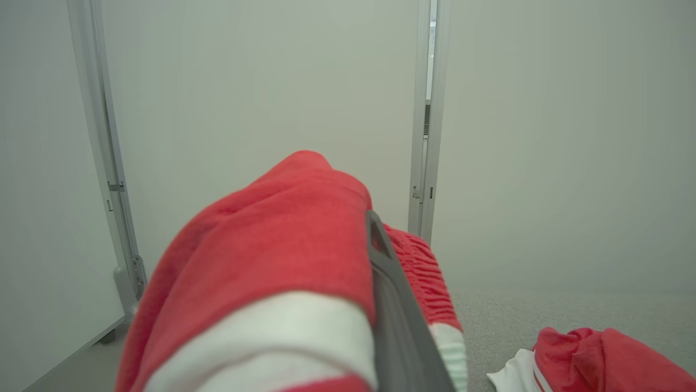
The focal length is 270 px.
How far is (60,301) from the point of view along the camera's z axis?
2.112 feet

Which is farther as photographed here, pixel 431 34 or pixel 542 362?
pixel 431 34

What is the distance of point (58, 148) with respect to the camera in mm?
643

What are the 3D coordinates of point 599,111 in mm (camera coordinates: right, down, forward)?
(702, -235, 709)

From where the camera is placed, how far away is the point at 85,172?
2.341 ft

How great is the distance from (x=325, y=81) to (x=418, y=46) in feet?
0.90

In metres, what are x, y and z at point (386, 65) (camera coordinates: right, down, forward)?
(0.110, -0.366, 0.738)

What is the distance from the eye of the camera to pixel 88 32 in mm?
726

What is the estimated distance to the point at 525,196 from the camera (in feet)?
2.55

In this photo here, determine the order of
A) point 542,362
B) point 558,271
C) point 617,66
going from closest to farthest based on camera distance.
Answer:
point 542,362 → point 617,66 → point 558,271

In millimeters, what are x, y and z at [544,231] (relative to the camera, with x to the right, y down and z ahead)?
(595, 107, 791)

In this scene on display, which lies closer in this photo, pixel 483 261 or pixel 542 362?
pixel 542 362

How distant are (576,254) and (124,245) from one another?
1.44 meters

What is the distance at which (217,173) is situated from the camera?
843 millimetres

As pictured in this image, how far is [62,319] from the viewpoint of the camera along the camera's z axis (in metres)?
0.65

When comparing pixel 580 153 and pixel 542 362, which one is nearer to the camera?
pixel 542 362

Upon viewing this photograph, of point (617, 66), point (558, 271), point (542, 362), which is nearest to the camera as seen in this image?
point (542, 362)

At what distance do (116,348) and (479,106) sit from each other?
1328 mm

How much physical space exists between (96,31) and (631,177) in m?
1.64

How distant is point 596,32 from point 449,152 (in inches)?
19.43

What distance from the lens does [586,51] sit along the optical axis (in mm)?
682

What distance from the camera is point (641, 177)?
73.0cm

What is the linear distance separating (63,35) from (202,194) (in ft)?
1.79
